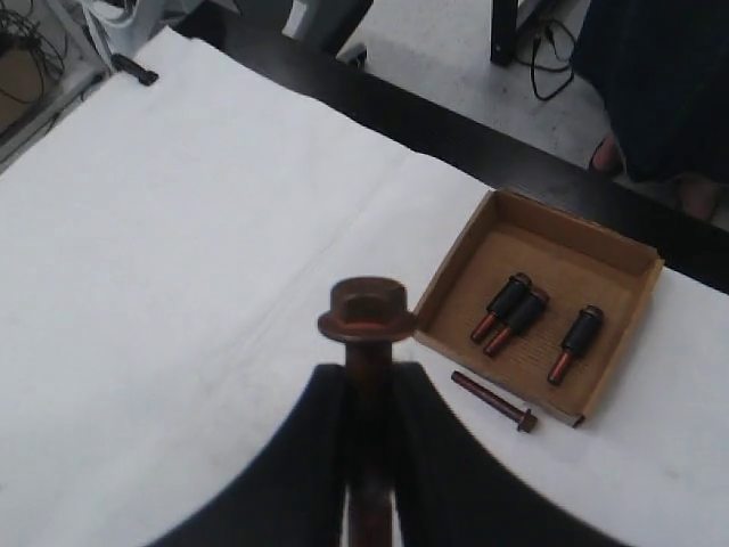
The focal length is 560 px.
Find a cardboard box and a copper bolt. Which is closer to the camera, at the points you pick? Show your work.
Cardboard box: pixel (586, 264), depth ≈ 50.5 cm
Copper bolt: pixel (525, 421), depth ≈ 44.5 cm
Compare the depths: 44.5 < 50.5
Answer: copper bolt
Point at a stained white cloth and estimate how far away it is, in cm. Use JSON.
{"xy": [186, 221], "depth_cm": 60.5}
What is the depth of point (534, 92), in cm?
151.8
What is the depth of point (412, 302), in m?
0.516
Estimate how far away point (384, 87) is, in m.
0.651
